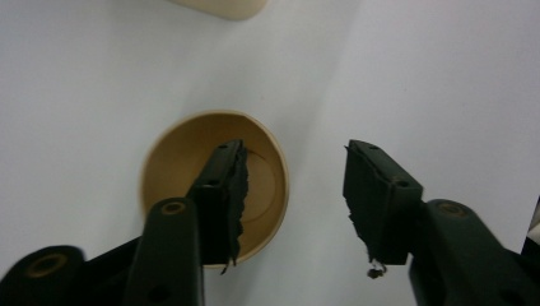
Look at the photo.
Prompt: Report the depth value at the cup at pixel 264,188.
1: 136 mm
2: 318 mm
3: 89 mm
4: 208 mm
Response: 4: 208 mm

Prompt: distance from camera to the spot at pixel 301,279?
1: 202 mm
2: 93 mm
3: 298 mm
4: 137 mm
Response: 1: 202 mm

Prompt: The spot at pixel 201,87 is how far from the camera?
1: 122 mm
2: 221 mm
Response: 2: 221 mm

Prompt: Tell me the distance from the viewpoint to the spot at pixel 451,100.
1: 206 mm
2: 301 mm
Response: 1: 206 mm

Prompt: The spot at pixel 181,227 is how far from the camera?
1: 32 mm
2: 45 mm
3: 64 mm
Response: 3: 64 mm

